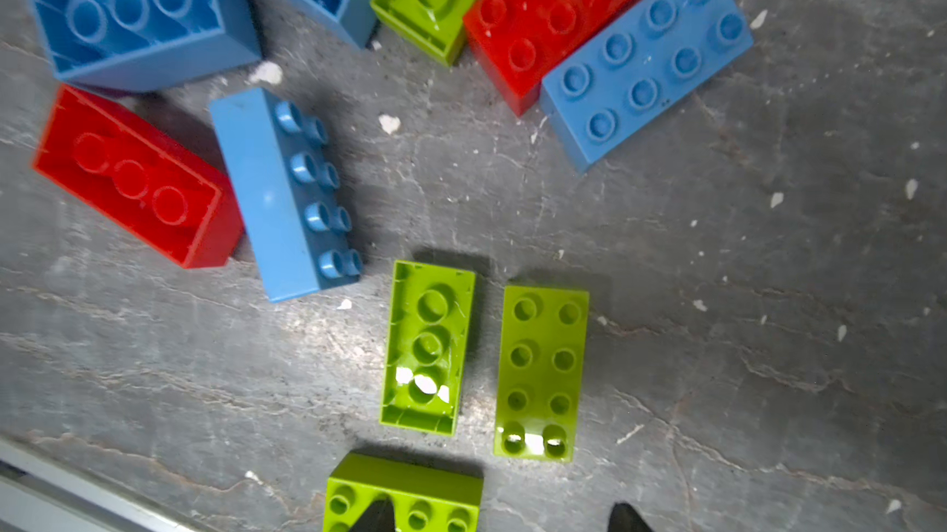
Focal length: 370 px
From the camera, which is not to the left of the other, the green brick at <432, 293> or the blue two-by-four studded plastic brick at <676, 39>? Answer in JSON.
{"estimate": "the blue two-by-four studded plastic brick"}

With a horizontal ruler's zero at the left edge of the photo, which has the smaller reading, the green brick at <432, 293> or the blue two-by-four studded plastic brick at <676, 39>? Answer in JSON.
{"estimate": "the green brick"}

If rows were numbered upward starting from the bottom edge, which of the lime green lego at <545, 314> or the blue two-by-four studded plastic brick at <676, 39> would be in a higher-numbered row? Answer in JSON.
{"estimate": "the blue two-by-four studded plastic brick"}

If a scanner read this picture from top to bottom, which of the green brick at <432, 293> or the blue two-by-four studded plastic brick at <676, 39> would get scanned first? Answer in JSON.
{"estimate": "the blue two-by-four studded plastic brick"}

